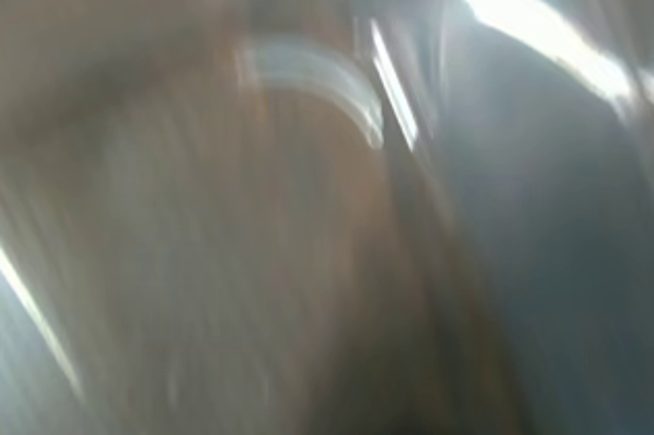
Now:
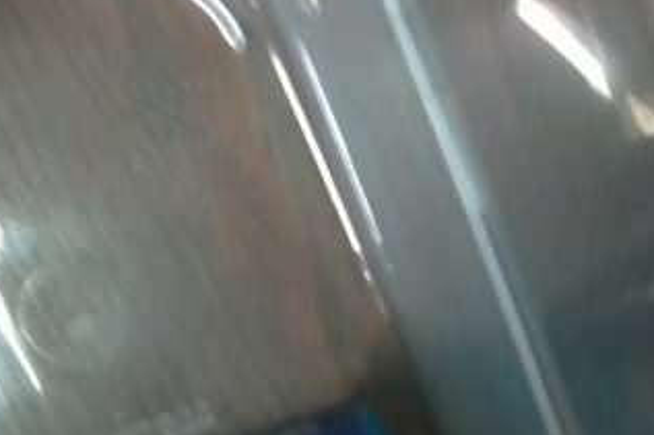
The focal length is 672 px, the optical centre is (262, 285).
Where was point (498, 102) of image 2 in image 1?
[597, 193]
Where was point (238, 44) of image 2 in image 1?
[374, 142]
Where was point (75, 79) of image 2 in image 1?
[225, 172]
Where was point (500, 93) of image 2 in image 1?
[599, 186]
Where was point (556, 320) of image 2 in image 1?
[639, 381]
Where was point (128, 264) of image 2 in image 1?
[270, 340]
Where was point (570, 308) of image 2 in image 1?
[651, 370]
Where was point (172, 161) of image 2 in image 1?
[312, 247]
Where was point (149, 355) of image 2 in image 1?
[286, 422]
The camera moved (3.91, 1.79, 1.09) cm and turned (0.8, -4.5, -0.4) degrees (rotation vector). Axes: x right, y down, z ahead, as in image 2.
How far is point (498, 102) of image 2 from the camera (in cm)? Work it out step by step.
Match in image 1: (597, 193)
Lens distortion: small
Without the rotation = (597, 193) rotated by (-0.8, 4.5, 0.4) degrees = (666, 201)
Parallax in x = 666 − 498 = 168 px
Pixels from centre = 666 − 262 = 404 px
Depth = (focal length × move right − pixels from centre × move ahead) ÷ parallax = (672 × 3.91 − 404 × 1.09) ÷ 168 = (2627.52 − 440.36) ÷ 168 = 2187.16 ÷ 168 = 13.0 cm
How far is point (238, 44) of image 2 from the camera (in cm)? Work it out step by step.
Match in image 1: (374, 142)
Lens distortion: small
Without the rotation = (374, 142) rotated by (-0.8, 4.5, 0.4) degrees = (430, 150)
Parallax in x = 430 − 238 = 192 px
Pixels from centre = 430 − 262 = 168 px
Depth = (focal length × move right − pixels from centre × move ahead) ÷ parallax = (672 × 3.91 − 168 × 1.09) ÷ 192 = (2627.52 − 183.12) ÷ 192 = 2444.4 ÷ 192 = 12.7 cm
